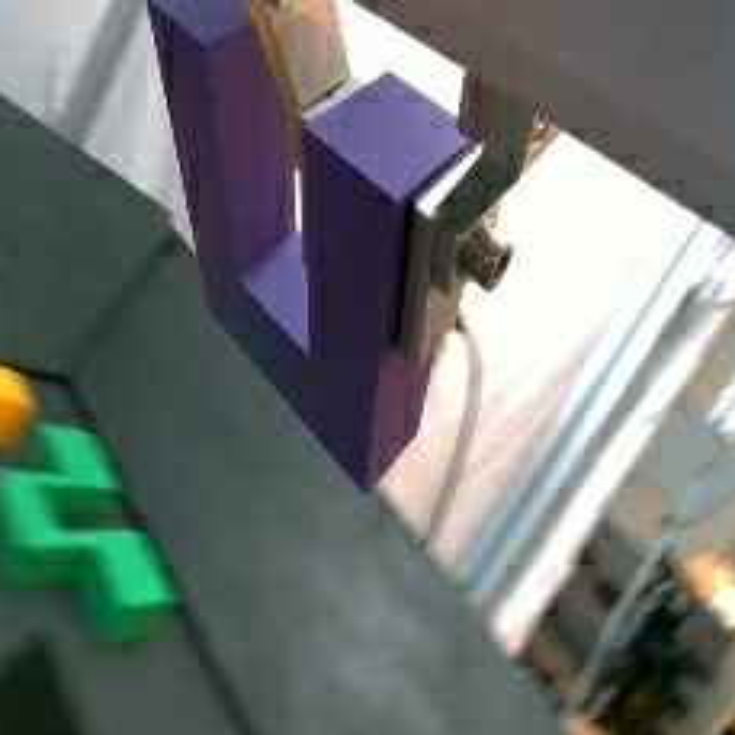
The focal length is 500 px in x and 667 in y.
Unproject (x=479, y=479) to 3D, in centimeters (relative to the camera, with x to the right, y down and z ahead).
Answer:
(12.1, 9.2, 54.9)

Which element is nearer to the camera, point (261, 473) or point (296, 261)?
point (296, 261)

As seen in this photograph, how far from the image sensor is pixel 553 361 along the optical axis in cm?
53.7

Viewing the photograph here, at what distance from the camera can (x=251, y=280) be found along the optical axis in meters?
0.18

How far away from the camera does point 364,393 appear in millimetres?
153

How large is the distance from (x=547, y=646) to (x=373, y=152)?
7.844 ft

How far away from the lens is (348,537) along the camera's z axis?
483mm

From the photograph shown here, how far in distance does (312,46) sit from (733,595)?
14.391 ft

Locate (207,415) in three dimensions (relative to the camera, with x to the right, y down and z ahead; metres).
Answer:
(-0.173, 0.039, 0.534)

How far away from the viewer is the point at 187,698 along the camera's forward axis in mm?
373

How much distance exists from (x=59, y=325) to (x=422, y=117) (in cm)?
54.0

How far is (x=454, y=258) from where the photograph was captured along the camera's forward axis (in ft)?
0.37

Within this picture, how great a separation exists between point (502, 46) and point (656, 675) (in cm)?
398.2

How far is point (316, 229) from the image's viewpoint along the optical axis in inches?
5.30

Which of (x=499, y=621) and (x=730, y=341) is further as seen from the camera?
(x=730, y=341)

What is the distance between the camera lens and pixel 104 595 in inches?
14.12

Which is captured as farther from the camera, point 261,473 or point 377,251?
point 261,473

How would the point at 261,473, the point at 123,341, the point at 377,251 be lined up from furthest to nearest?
the point at 123,341
the point at 261,473
the point at 377,251

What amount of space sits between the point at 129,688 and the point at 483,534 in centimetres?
34.6

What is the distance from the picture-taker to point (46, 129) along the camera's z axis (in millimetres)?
528

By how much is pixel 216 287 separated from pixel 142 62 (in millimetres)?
850

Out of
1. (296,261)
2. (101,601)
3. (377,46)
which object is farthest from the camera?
(377,46)

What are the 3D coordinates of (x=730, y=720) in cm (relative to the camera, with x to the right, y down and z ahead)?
(220.9, 161.8, 310.4)
